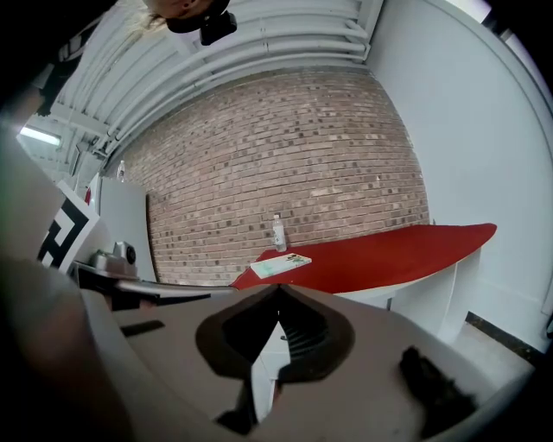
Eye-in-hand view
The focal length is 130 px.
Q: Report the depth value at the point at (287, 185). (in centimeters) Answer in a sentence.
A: The z-distance from the camera to the point at (287, 185) is 91.3 cm.
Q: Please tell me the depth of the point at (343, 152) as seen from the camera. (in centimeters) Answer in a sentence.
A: In this image, the depth of the point at (343, 152) is roughly 86.4 cm.
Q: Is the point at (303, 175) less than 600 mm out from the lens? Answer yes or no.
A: No
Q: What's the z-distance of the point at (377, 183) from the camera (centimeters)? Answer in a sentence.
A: The point at (377, 183) is at a depth of 83.3 cm.
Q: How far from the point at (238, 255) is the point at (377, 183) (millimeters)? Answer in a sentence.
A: The direct distance between the point at (377, 183) and the point at (238, 255) works out to 1194 mm.
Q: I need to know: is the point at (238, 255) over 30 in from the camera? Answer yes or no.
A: Yes
